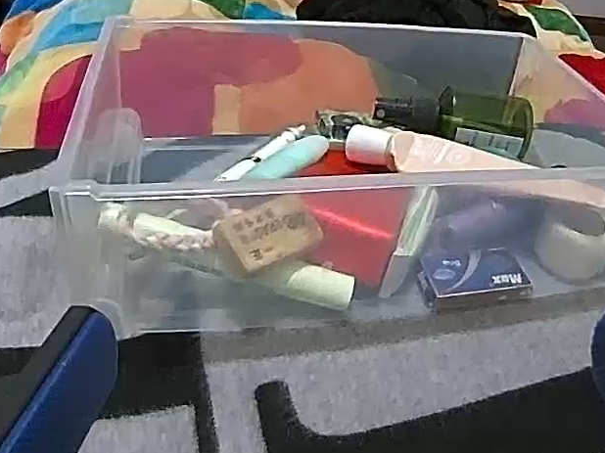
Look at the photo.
Q: On the horizontal interval spanning the centers of the white tape roll and the wooden tag @ (265,235), which end, right or left, is the wooden tag @ (265,235) at?
A: Left
Q: If a card slides sideways across the lens and the white tape roll is still visible after the wooden tag @ (265,235) is hidden, which side did the card come from, right or left?
A: Left
